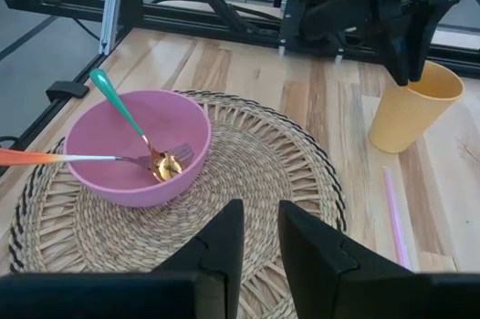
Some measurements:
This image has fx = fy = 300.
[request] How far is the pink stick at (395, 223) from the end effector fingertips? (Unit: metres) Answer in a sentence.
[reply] The Euclidean distance from the gripper fingertips to the pink stick at (395, 223) is 0.294 meters.
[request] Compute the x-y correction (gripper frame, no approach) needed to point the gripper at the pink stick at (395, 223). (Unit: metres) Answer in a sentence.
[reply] The in-plane displacement from the gripper axis to the pink stick at (395, 223) amounts to 0.176 meters right and 0.130 meters down.
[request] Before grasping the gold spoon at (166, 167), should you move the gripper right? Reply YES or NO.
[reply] NO
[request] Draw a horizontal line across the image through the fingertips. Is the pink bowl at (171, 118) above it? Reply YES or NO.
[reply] YES.
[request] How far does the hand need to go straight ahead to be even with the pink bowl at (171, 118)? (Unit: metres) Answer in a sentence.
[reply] Moving straight along its axis, the tool tip reaches the level of the pink bowl at (171, 118) after 0.258 meters.
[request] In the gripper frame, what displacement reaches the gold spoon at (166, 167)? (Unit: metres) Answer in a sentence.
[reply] The TCP reaches the gold spoon at (166, 167) after a tool-frame translation of 0.086 meters left, 0.069 meters down and 0.217 meters forward.
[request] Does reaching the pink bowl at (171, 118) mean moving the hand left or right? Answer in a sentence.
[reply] From the hand's current position, the pink bowl at (171, 118) is to the left.
